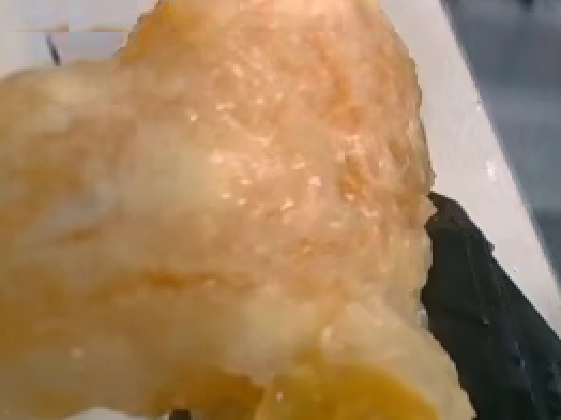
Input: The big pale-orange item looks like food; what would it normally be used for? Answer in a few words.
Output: For eating
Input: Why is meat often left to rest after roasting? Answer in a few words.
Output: To keep it juicy
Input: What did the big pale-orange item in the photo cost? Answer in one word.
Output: Unknown
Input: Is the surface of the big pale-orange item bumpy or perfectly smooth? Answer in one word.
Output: Bumpy
Input: How far is pixel (397, 213) from me, looking through this camera? A rough figure will do.
Output: approx. 3 inches
Input: The spot @ (191, 230) closer than 4 inches to the lens?
Output: yep
